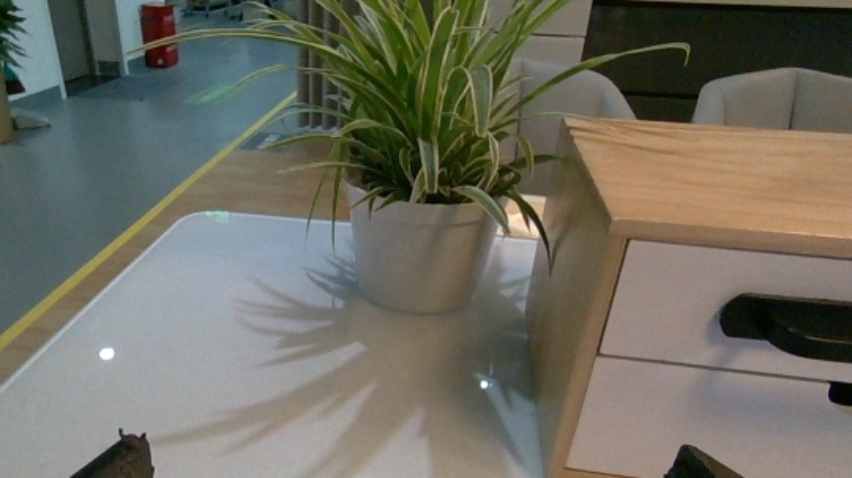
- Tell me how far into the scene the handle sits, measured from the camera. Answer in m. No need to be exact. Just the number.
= 0.35
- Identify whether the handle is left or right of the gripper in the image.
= right
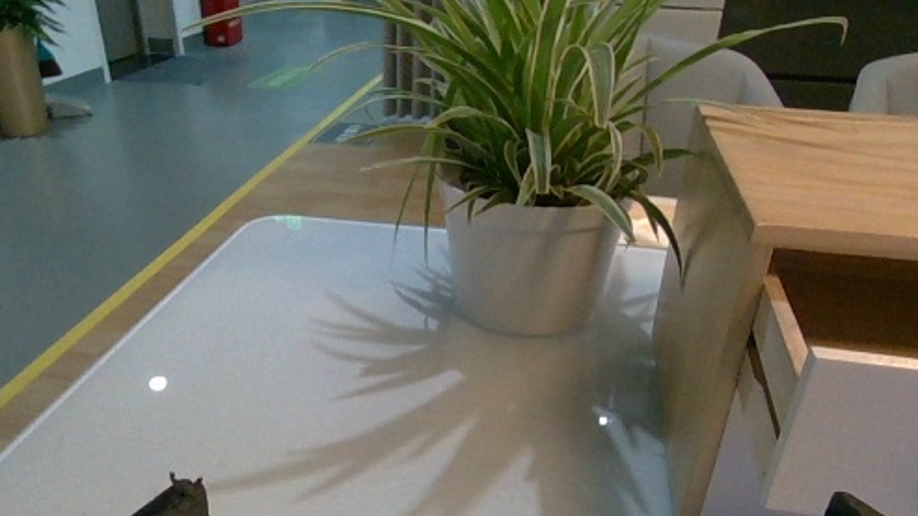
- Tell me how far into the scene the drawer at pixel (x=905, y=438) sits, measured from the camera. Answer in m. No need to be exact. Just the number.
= 0.29
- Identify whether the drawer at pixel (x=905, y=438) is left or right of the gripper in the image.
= right
